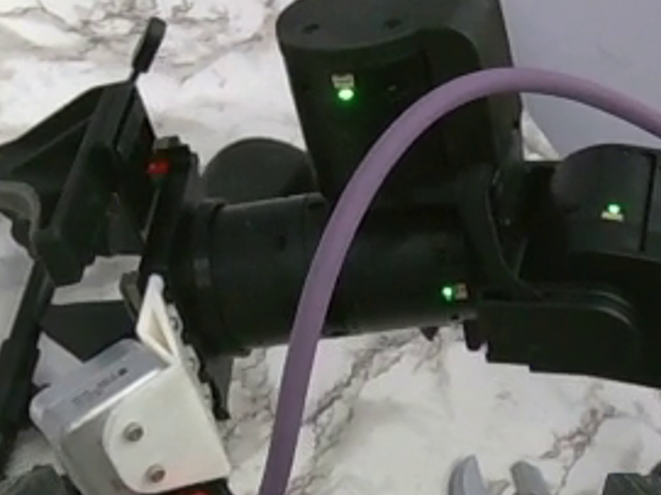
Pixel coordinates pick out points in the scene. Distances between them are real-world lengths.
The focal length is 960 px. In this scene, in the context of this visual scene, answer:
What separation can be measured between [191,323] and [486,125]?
0.13 meters

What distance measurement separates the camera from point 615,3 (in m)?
0.84

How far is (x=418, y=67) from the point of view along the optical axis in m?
0.30

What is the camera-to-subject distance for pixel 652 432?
71.6cm

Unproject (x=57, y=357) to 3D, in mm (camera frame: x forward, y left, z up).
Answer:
(478, 135, -55)

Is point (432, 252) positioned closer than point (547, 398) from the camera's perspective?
Yes

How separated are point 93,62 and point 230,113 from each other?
94 millimetres

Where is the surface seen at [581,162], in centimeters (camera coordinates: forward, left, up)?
(33.7, -8.8, 2.9)

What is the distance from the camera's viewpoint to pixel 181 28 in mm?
692

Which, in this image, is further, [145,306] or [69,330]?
[69,330]

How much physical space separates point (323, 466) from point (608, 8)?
0.52 meters

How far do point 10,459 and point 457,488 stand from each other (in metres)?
0.26

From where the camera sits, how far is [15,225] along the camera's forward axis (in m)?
0.48

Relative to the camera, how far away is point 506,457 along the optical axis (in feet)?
2.02

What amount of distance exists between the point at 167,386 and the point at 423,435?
12.72 inches

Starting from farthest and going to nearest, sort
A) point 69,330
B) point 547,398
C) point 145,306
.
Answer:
point 547,398 → point 69,330 → point 145,306

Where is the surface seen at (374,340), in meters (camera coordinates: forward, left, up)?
(0.615, -0.029, -0.061)

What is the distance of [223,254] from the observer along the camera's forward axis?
0.35m

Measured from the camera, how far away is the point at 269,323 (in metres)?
0.35

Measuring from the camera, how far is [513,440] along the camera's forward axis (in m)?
0.63

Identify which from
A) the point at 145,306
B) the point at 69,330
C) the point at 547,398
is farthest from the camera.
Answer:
the point at 547,398

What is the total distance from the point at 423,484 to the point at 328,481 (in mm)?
68
